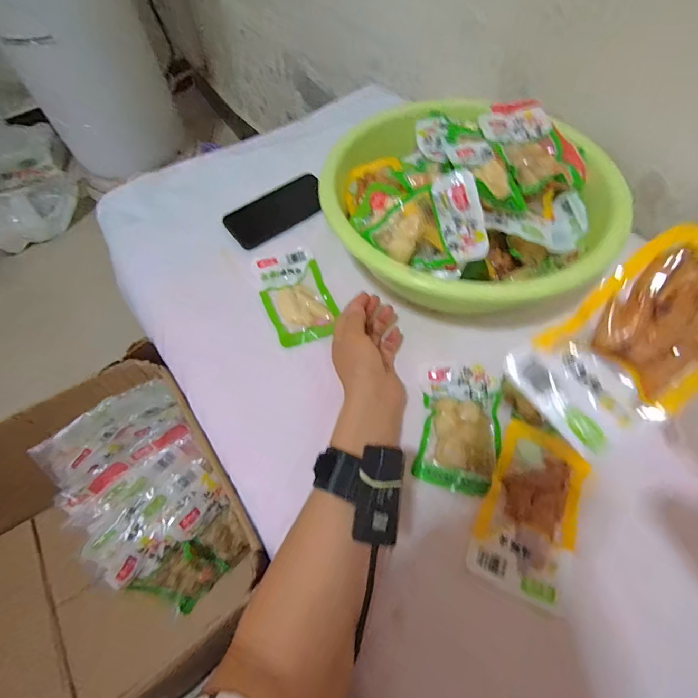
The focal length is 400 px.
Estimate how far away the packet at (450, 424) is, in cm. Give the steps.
Edges: (471, 366), (452, 492)
True size ≈ 12.6 cm
Apparent size = √((471 - 452)² + (492 - 366)²) = 127 px
Depth = focal length × true size / apparent size = 400 × 12.6 / 127 = 39.7 cm
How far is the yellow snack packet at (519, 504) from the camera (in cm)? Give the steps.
Edges: (547, 431), (511, 593)
True size ≈ 14.7 cm
Apparent size = √((547 - 511)² + (593 - 431)²) = 166 px
Depth = focal length × true size / apparent size = 400 × 14.7 / 166 = 35.4 cm
